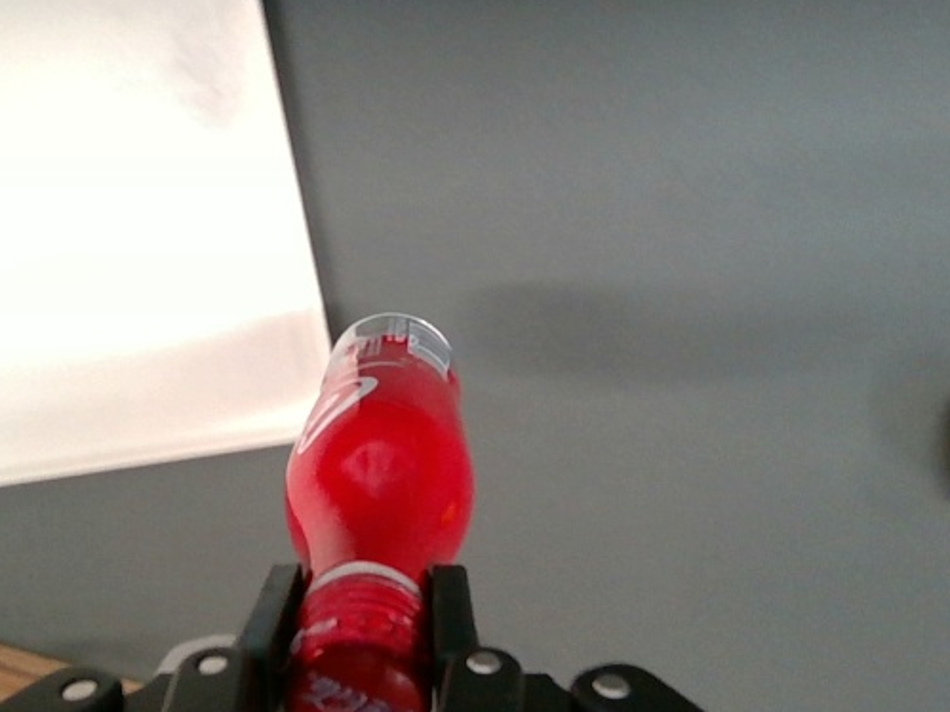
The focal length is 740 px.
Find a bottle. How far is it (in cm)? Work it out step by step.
Pixel: (379, 486)
Endpoints: (292, 534), (463, 534)
Size in the image = 463 − 292 = 171 px
Physical size ≈ 4.2 cm
Distance from the camera = focal length × physical size / size in the image = 740 × 4.2 / 171 = 18.2 cm
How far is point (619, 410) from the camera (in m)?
0.431
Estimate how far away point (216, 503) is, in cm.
44.5
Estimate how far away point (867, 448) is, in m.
0.446
